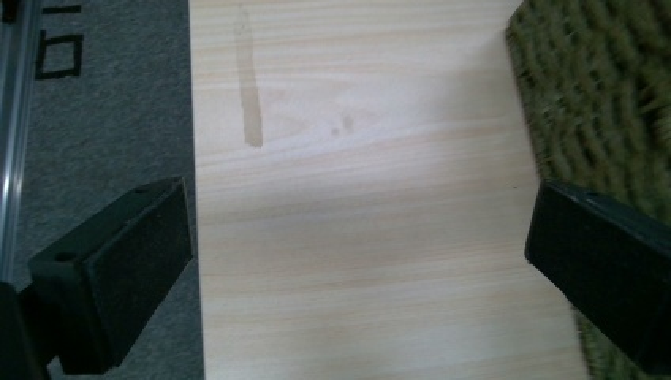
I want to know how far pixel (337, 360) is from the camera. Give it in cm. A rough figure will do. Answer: 17 cm
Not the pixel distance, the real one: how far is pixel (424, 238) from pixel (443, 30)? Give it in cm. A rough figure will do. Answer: 13 cm
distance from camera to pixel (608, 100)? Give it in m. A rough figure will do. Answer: 0.14 m
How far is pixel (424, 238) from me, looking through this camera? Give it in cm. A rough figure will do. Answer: 18 cm
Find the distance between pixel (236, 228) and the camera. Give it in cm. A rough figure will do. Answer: 18 cm
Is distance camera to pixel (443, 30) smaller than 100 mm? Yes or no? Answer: no
